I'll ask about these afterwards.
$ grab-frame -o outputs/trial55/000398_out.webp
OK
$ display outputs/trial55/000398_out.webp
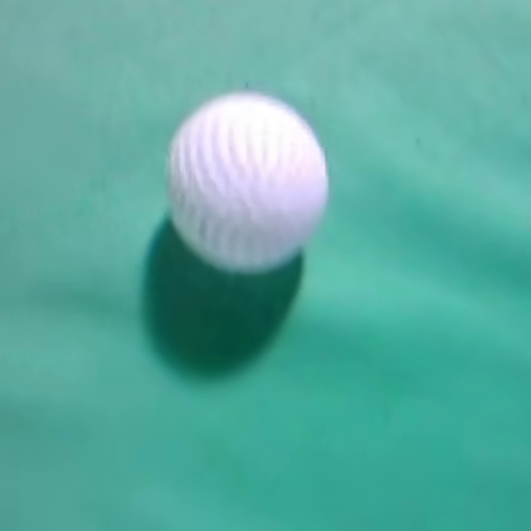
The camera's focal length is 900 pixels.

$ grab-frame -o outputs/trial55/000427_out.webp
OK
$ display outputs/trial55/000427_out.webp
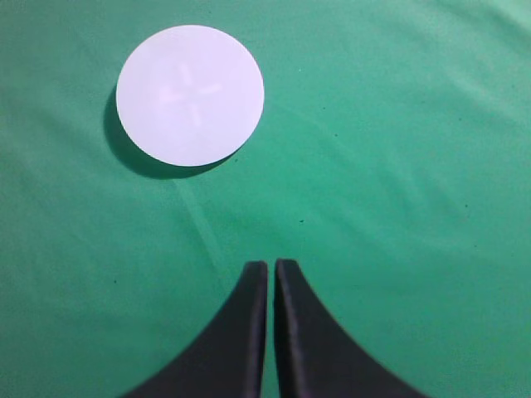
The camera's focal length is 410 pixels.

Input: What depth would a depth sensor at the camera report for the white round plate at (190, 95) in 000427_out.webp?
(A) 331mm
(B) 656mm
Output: A
